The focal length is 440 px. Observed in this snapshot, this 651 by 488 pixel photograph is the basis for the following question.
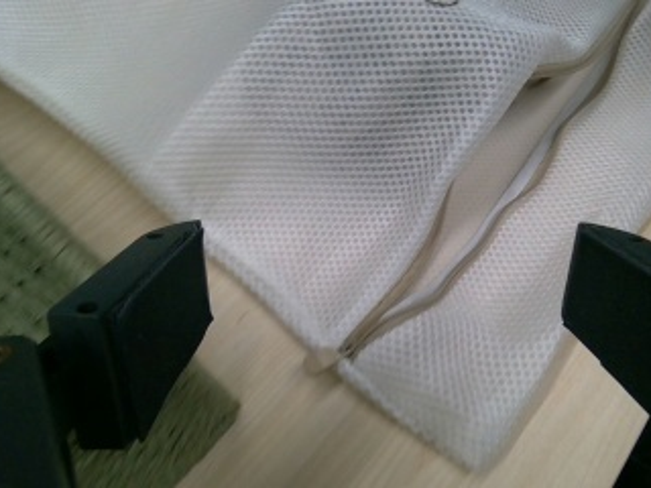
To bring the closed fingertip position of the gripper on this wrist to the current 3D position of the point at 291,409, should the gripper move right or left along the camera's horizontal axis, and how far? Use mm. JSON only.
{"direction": "left", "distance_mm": 33}

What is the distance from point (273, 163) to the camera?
0.777 feet

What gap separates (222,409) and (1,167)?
0.671ft

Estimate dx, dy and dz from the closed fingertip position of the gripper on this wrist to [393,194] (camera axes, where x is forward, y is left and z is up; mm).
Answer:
(120, -18, 28)

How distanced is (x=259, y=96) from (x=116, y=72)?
0.125m

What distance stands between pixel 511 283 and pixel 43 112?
312 mm

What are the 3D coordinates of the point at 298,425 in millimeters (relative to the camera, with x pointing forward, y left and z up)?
(201, 12, -83)

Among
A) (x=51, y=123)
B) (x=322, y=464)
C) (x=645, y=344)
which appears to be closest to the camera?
(x=645, y=344)

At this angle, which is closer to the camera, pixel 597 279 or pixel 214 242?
pixel 597 279

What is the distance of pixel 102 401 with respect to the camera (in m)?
0.072

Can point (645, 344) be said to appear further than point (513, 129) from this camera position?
No

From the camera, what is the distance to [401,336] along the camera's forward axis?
0.209 m

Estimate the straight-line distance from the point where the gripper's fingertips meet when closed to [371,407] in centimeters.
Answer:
12.0

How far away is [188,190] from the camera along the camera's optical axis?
0.240m

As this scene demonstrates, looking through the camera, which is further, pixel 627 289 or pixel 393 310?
pixel 393 310

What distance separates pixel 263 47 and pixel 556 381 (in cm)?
22.1

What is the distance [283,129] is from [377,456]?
0.544ft

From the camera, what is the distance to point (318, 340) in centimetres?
21.1

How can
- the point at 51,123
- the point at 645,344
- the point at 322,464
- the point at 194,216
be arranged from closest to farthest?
the point at 645,344 < the point at 322,464 < the point at 194,216 < the point at 51,123

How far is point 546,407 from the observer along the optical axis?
0.654 feet

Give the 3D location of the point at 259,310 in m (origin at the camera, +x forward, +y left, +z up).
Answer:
(0.231, 0.034, -0.034)

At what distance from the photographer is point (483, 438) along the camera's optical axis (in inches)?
7.71

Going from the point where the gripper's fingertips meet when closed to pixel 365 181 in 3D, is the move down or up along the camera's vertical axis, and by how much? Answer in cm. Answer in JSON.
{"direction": "up", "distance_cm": 3.5}

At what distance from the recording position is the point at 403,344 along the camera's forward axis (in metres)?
0.207

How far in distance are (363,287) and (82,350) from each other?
0.162 m

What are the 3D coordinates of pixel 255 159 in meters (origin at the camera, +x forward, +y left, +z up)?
(0.237, 0.037, 0.045)

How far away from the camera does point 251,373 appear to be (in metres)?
0.217
